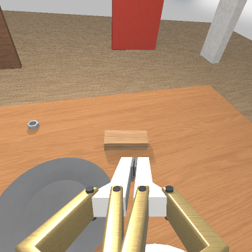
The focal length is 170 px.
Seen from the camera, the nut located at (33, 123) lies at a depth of 41 cm.
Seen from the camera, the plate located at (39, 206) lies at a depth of 29 cm.
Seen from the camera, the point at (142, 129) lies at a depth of 43 cm.
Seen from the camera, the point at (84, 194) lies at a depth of 10 cm.
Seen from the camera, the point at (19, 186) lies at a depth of 30 cm.
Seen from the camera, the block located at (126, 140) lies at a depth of 37 cm.
